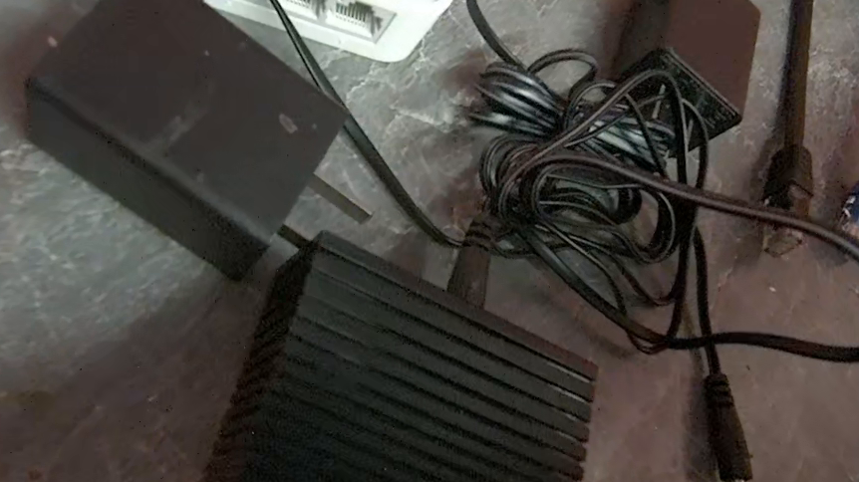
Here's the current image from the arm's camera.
### A hand reaching in from which edge of the photo is less likely to knock the black adapter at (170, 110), right or left?
A: right
B: left
A

### Would the black adapter be in the half of this photo touching the neighbouring image if the neighbour went on the right?
A: yes
B: no
B

